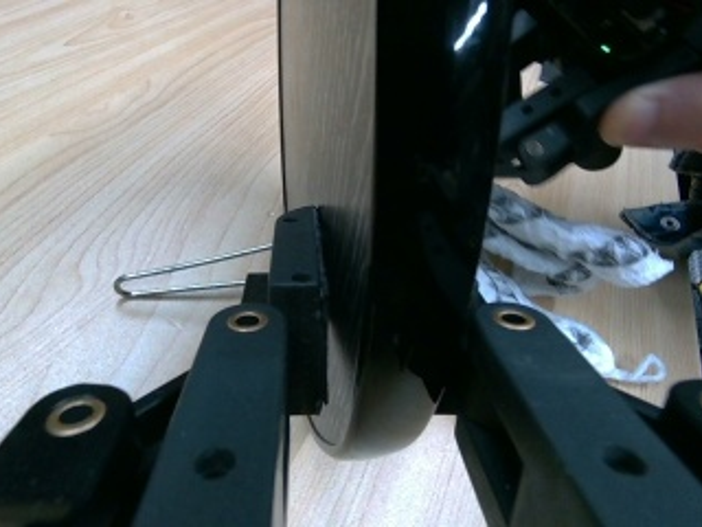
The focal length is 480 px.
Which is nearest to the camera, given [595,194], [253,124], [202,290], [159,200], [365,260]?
[365,260]

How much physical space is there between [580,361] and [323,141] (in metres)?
0.061

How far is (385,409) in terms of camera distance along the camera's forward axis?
3.39 inches

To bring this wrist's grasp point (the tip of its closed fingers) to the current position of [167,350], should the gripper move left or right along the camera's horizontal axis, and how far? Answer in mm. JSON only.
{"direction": "left", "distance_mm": 69}

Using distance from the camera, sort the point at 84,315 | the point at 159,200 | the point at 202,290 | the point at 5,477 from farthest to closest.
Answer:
the point at 159,200 → the point at 202,290 → the point at 84,315 → the point at 5,477

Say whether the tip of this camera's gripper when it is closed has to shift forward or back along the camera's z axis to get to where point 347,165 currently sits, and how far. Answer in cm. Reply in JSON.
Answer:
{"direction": "back", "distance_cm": 2.9}

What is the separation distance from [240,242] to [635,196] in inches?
11.35

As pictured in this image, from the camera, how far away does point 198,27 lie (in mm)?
350

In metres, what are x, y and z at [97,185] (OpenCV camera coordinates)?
(-0.125, -0.038, 0.225)

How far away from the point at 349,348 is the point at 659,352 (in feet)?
0.780

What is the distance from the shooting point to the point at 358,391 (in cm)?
8.4

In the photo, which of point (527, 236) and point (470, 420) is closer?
point (470, 420)

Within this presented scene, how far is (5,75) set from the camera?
0.257 metres

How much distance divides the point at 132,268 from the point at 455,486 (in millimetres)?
158

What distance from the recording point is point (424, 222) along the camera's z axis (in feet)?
0.223

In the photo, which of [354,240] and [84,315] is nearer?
[354,240]

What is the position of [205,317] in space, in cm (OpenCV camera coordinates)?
(-6.2, 2.3, 19.7)

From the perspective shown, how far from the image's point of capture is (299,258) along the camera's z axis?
91 mm

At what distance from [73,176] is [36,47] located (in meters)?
0.125

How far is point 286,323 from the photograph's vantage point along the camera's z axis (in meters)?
0.077

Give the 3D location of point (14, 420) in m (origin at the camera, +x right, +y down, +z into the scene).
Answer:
(-0.113, 0.053, 0.151)

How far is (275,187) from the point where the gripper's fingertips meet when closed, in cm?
16.0

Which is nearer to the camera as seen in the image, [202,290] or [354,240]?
[354,240]

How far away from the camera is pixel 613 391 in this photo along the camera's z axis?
6.4 cm

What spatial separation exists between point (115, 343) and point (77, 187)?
9.0 cm

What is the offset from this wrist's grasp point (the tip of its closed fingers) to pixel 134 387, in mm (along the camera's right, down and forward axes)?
(-76, 50, 61)

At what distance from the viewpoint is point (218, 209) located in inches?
9.32
